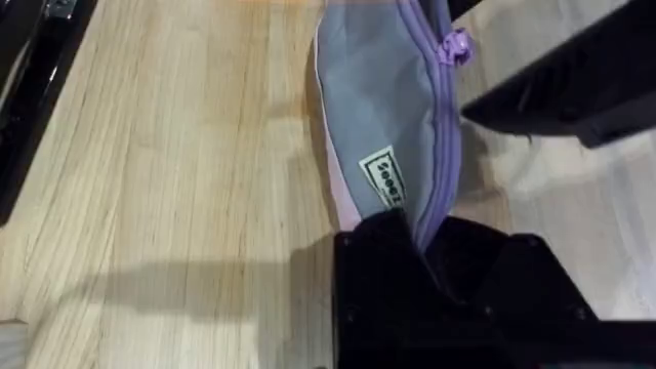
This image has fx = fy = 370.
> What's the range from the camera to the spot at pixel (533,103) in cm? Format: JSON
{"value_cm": 17.3}
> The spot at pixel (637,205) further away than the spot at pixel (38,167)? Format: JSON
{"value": true}
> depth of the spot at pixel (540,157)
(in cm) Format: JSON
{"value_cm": 30.0}
